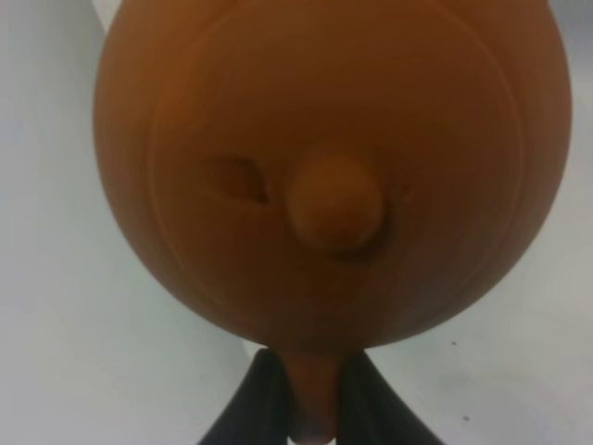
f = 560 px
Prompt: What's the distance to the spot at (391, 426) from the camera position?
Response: 8.7 centimetres

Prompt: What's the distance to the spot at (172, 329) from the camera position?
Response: 35.9 centimetres

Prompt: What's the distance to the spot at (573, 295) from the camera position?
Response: 23.0 centimetres

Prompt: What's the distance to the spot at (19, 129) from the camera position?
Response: 29.1 centimetres

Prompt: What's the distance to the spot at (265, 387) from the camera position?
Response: 9.9 centimetres

